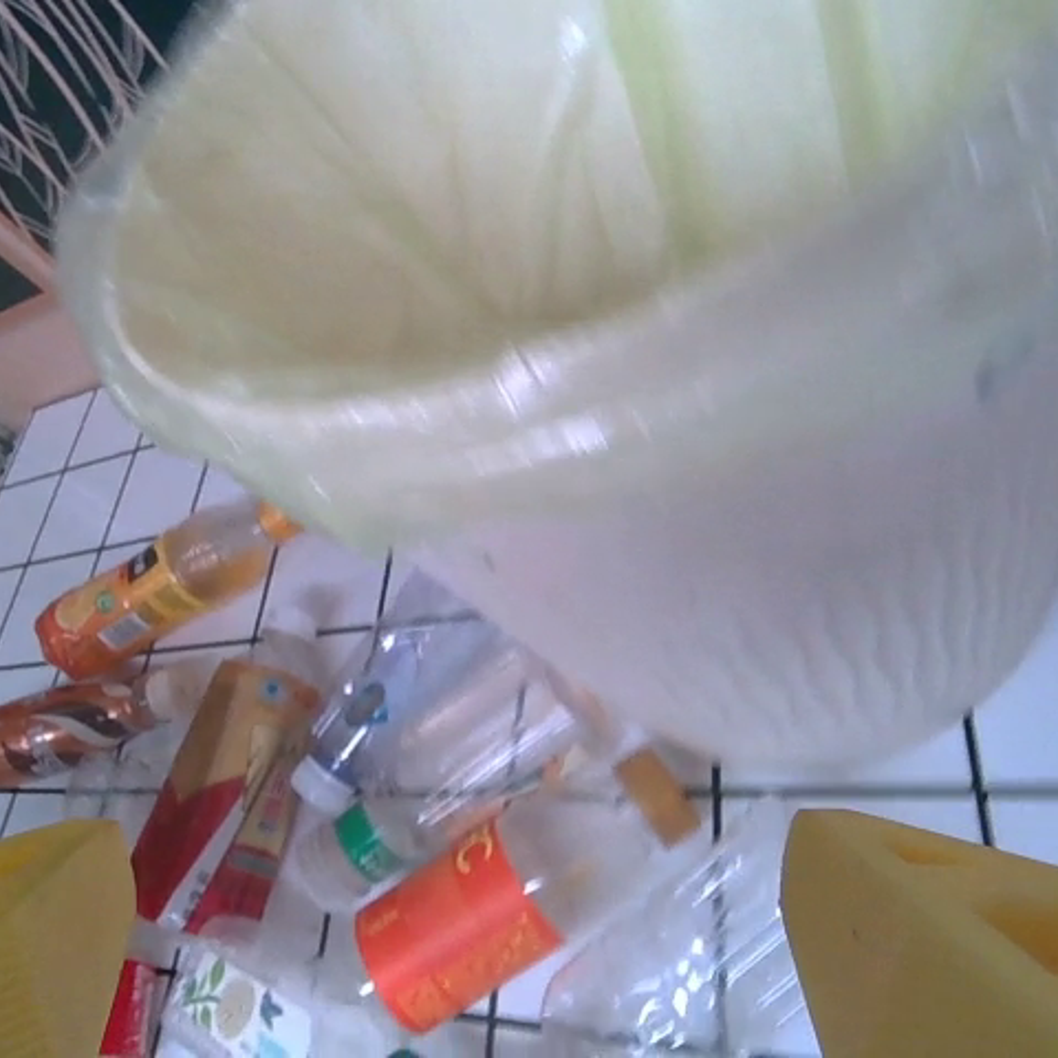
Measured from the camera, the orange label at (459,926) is 35.0cm away.
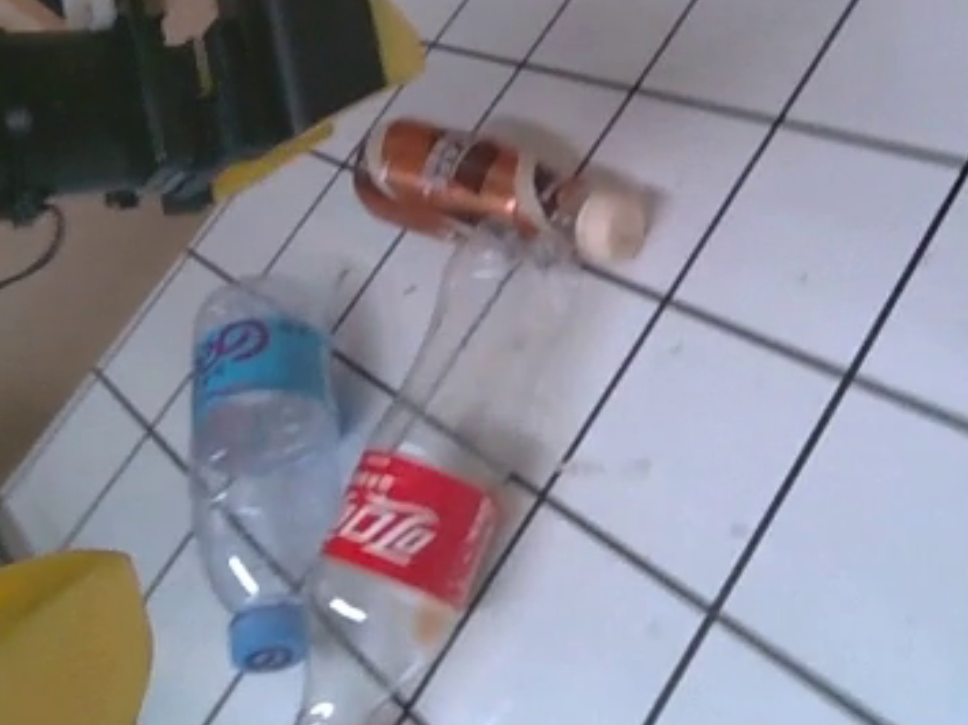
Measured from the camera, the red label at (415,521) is 41.7cm away.
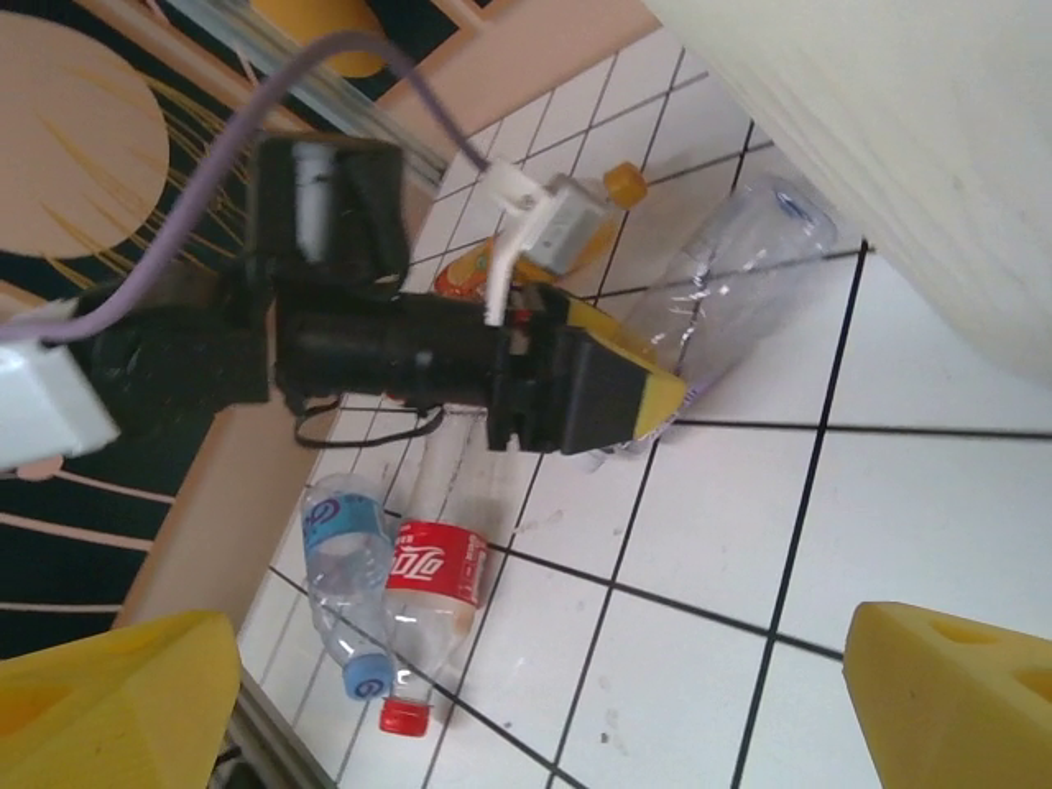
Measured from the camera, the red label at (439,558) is 41.5cm away.
